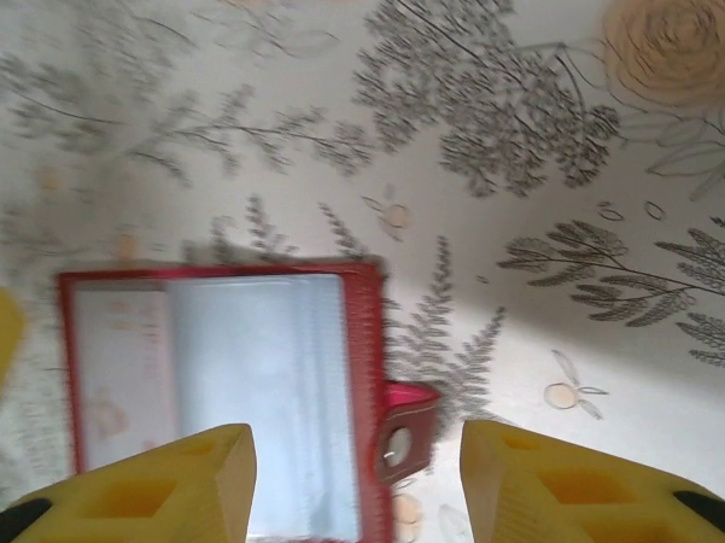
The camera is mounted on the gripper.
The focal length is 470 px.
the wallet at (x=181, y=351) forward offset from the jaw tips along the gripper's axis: 9.2 centimetres.
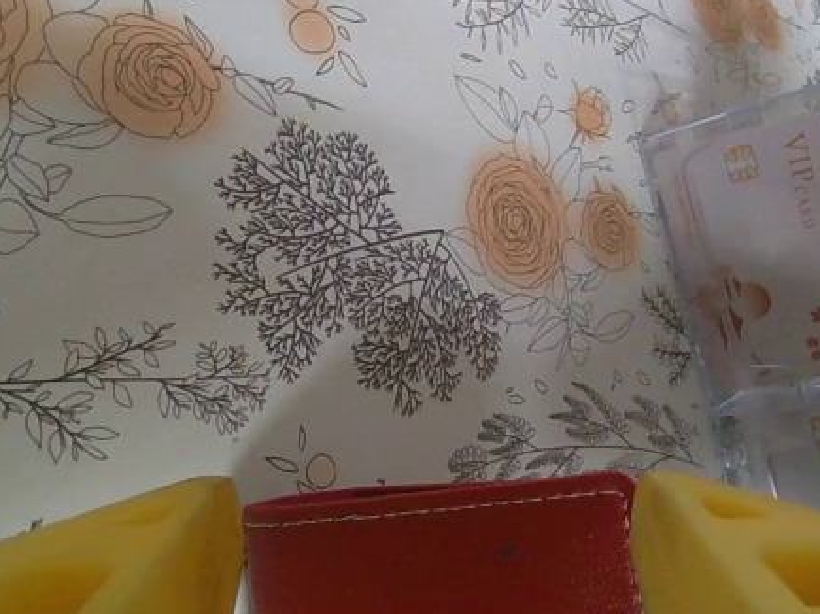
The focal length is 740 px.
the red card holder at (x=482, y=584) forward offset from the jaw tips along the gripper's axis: 1.4 centimetres.
